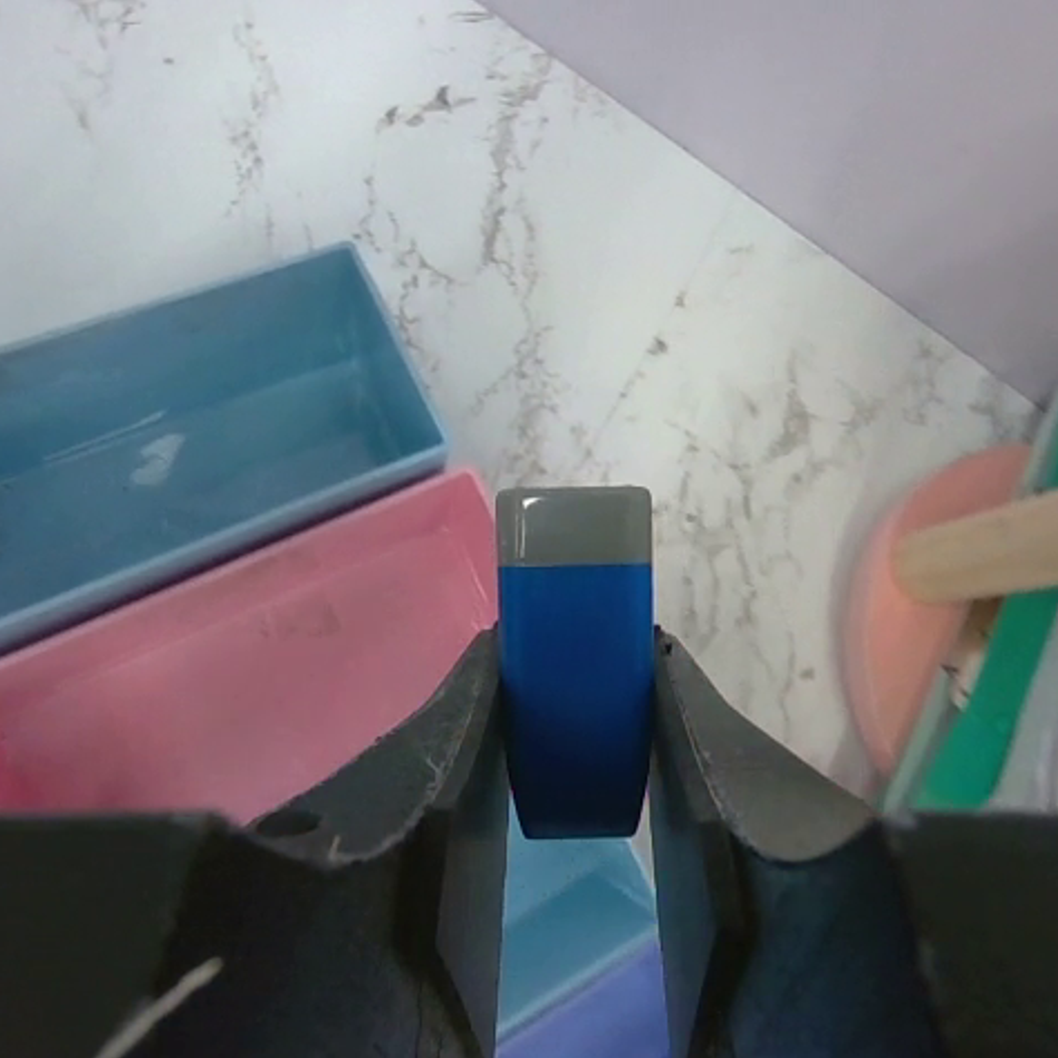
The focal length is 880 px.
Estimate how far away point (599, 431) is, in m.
0.351
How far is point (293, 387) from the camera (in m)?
0.319
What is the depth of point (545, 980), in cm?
26.1
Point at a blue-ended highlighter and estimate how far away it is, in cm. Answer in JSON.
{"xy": [574, 543], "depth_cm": 12.2}
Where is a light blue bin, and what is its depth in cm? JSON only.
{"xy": [72, 469], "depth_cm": 29.4}
